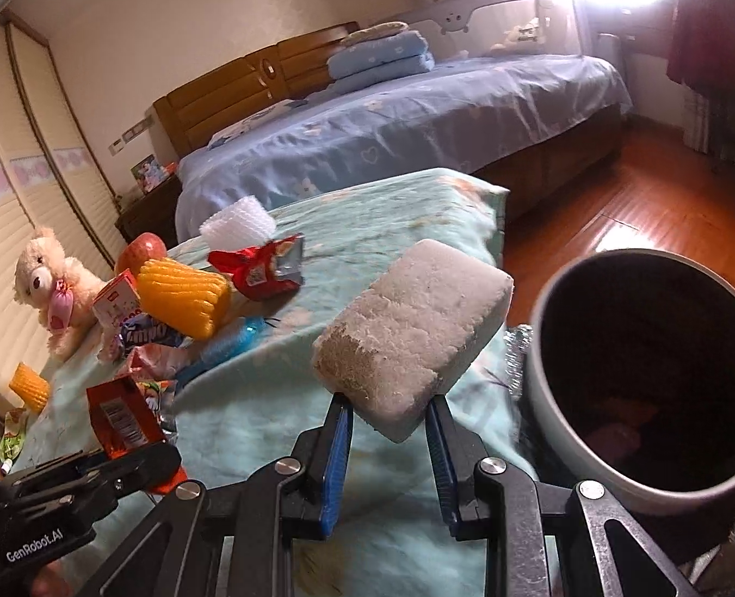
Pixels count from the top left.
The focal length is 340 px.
- the point at (447, 450) observed depth: 0.084 m.
- the point at (566, 225) distance from viewpoint: 0.979 m.
- the point at (272, 104)–the point at (258, 351) distance: 2.579 m.
- camera distance the point at (262, 44) minus the point at (594, 286): 1.767 m.
- the point at (570, 526) depth estimate: 0.055 m.
